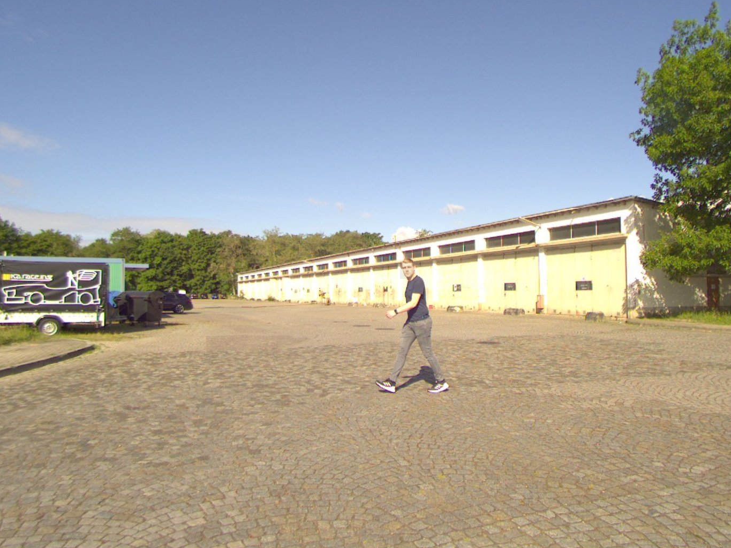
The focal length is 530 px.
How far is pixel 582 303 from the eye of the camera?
1119 inches

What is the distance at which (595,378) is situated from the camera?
27.8 feet

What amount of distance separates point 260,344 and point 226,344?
2.94 feet

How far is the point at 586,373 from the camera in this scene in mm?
9019

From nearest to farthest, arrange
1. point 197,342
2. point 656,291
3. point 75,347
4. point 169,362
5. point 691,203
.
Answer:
point 169,362 < point 75,347 < point 197,342 < point 691,203 < point 656,291

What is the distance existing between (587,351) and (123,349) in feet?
36.3

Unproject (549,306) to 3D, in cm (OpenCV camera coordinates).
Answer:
(1055, 181, 3054)

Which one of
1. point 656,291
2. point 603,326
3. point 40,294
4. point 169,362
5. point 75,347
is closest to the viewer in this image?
point 169,362

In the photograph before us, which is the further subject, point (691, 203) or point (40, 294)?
point (691, 203)

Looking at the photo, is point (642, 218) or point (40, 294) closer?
point (40, 294)

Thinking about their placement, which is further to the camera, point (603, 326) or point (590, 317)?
point (590, 317)

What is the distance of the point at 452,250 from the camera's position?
3908cm

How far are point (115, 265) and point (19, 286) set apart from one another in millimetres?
9729

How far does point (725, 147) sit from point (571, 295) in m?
10.6

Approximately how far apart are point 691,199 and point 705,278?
7291mm

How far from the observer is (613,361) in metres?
10.4

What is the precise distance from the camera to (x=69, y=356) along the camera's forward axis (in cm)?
1212

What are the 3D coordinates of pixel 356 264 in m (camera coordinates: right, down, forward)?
(-1.00, -0.98, 56.53)

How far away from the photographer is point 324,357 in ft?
35.9

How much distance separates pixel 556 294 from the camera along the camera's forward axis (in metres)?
30.1

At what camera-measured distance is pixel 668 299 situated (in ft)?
86.9

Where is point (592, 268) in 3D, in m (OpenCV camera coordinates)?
(11.84, -0.27, 27.86)

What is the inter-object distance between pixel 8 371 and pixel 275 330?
889cm
